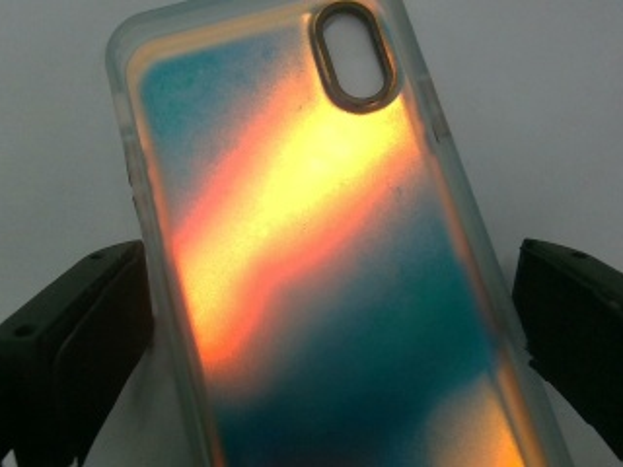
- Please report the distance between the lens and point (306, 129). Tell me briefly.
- 10.6 cm, roughly.
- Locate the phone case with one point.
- (333, 283)
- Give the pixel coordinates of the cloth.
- I can't spot any cloth.
